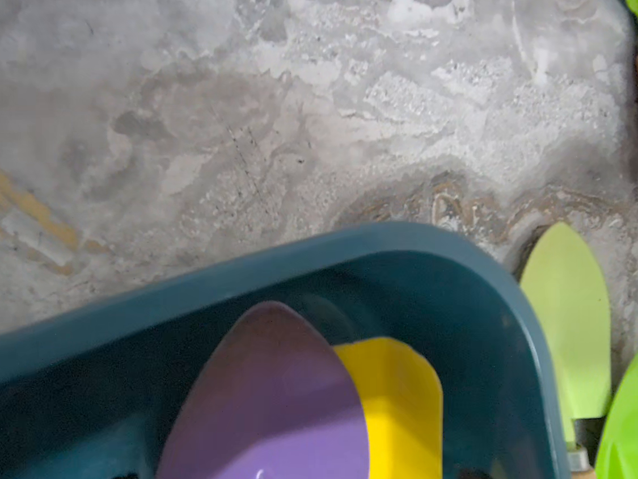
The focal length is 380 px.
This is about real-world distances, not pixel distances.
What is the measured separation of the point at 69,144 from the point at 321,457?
0.375ft

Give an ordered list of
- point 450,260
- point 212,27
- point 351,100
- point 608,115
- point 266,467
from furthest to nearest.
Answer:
point 608,115 → point 351,100 → point 212,27 → point 266,467 → point 450,260

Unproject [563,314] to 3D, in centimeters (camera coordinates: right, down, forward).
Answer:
(12.2, 3.6, 19.6)

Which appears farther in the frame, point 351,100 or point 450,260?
point 351,100

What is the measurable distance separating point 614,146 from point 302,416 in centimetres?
22.4

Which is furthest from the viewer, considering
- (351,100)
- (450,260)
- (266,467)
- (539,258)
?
(539,258)

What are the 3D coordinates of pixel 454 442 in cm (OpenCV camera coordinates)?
(4.4, 6.3, 12.4)

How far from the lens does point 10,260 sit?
0.331 feet

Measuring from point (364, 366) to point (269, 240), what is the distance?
0.169 feet

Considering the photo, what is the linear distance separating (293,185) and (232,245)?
0.098ft

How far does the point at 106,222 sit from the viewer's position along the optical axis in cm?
11.2

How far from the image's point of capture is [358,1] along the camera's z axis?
5.93 inches

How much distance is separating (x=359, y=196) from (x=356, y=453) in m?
0.086

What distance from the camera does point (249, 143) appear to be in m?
0.132

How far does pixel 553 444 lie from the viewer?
0.319 feet

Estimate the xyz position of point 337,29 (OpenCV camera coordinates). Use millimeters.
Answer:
(6, -71, 147)

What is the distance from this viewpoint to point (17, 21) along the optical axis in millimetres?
104

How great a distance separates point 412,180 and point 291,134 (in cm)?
5.5

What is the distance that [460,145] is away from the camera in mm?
173

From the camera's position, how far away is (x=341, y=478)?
0.119 m

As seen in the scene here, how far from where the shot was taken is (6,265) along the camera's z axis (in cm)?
10.1

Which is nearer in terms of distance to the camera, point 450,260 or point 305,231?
point 450,260

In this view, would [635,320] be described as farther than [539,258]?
Yes
